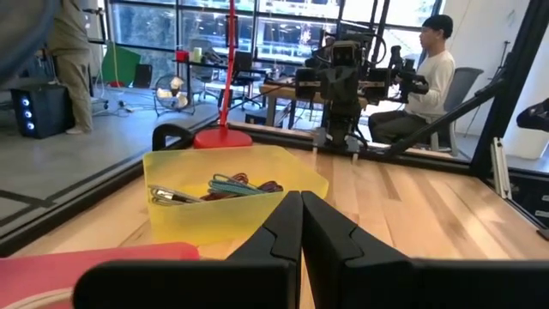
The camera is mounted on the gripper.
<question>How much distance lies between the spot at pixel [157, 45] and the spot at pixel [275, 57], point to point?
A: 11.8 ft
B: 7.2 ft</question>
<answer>B: 7.2 ft</answer>
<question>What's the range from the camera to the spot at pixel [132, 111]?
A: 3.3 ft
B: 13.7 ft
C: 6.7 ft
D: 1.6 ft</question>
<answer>B: 13.7 ft</answer>
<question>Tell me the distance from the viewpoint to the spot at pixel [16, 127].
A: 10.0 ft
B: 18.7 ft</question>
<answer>A: 10.0 ft</answer>
